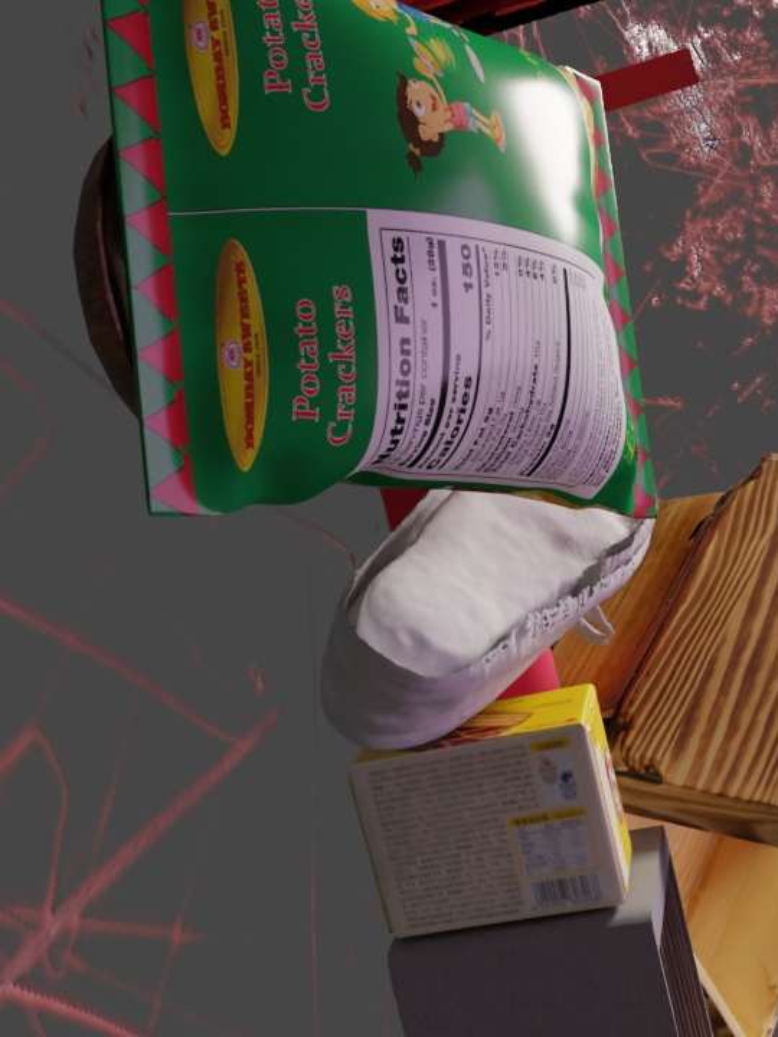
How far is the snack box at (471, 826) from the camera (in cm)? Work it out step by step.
Endpoints: (366, 848), (618, 789)
Actual size ~ 11.3 cm
Apparent size = sqrt((618 - 366)**2 + (848 - 789)**2) = 259 px
Focal length ~ 1320 px
Distance from the camera = focal length * actual size / apparent size = 1320 * 11.3 / 259 = 57.6 cm
